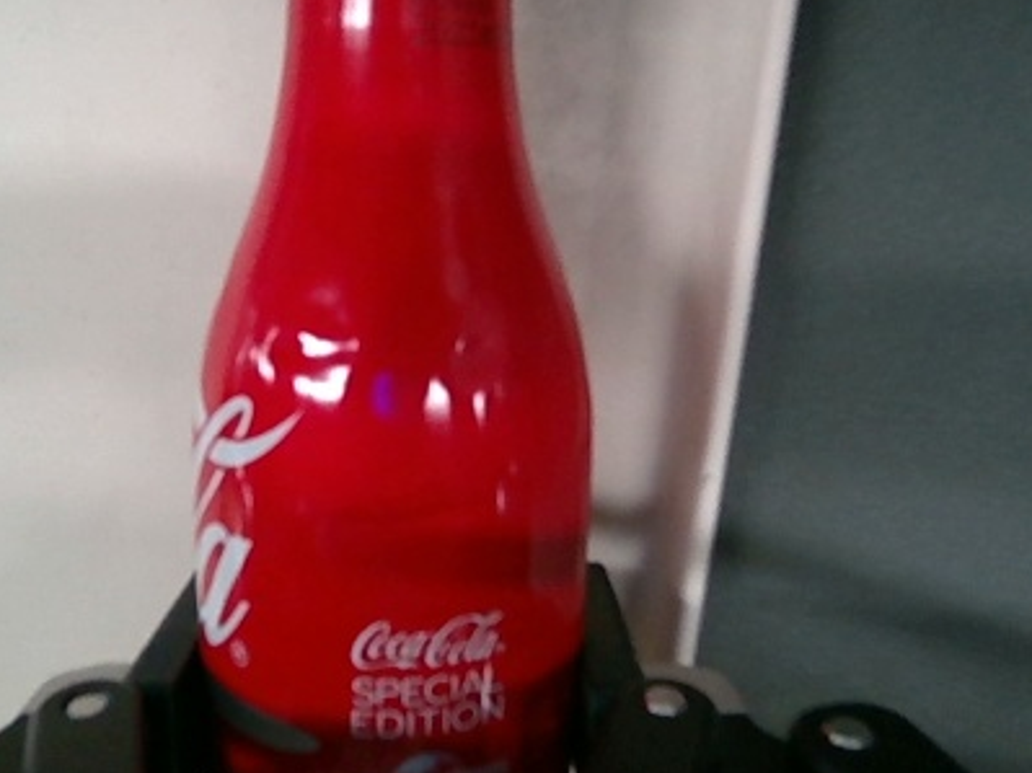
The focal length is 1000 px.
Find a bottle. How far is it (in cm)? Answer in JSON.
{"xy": [391, 448], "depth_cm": 10.6}
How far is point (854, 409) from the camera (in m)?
0.162
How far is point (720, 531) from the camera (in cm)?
16.8
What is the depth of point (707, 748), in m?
0.098
